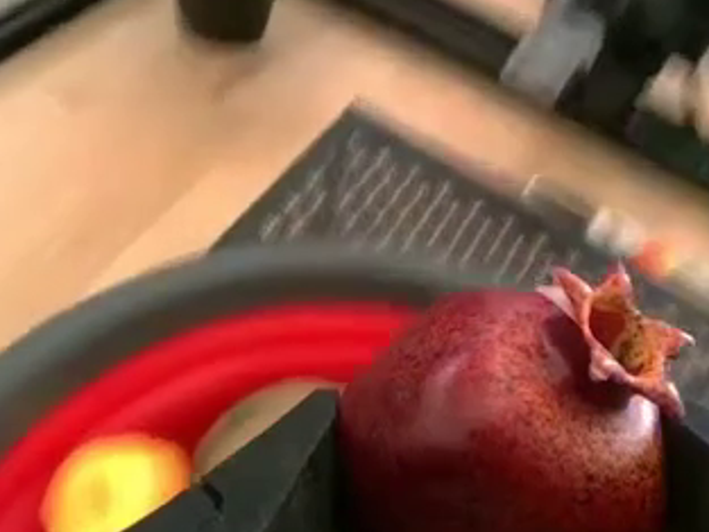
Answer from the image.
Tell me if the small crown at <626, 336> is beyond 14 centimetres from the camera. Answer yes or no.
No
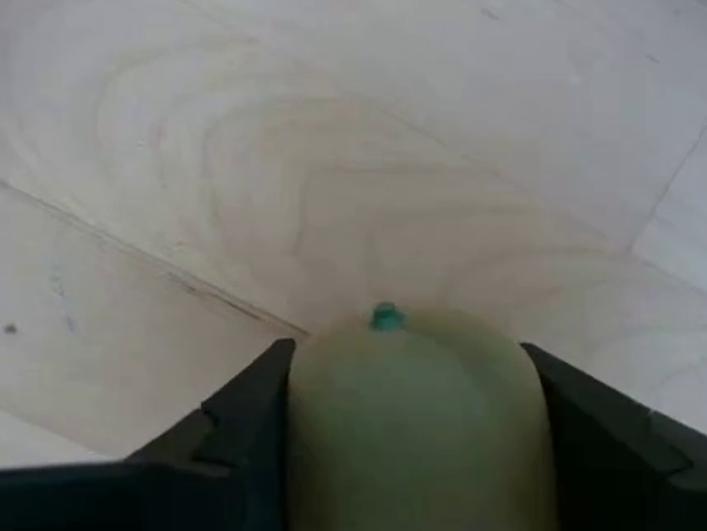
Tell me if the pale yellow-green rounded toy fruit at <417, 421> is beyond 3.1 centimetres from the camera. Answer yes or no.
Yes
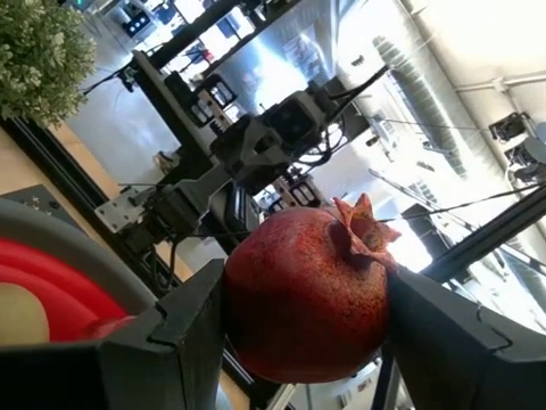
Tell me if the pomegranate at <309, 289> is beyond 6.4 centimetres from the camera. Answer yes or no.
Yes
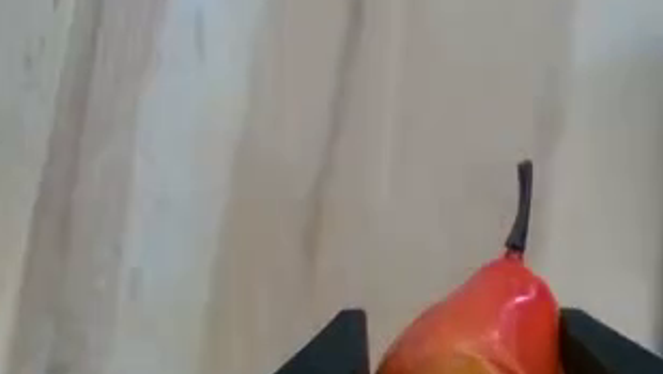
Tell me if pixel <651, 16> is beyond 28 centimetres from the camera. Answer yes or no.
No
